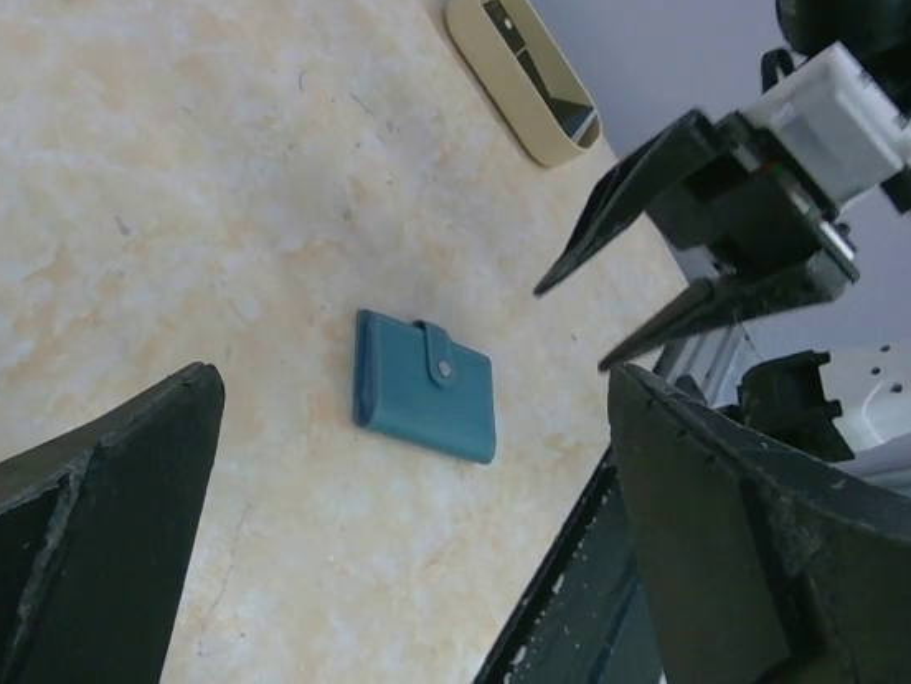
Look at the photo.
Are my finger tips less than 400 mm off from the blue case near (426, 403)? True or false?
True.
